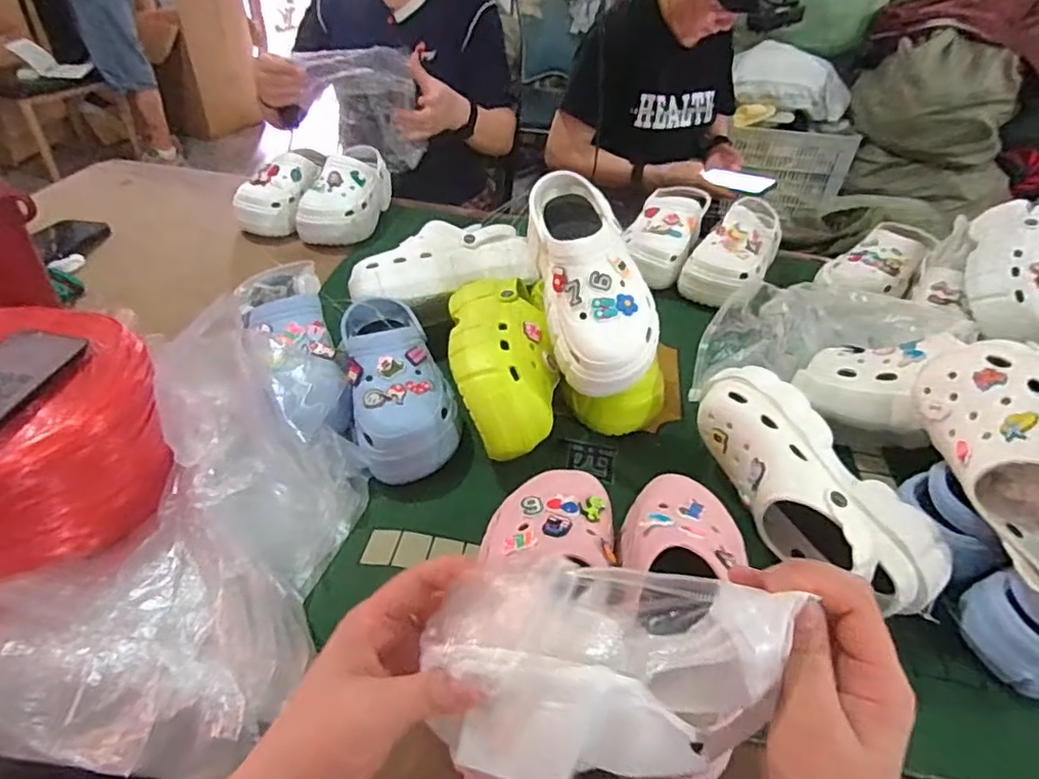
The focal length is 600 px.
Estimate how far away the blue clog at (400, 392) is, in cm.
68.6
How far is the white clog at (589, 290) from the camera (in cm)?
63.9
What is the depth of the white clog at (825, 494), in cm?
57.7
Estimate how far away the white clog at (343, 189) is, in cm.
105.2
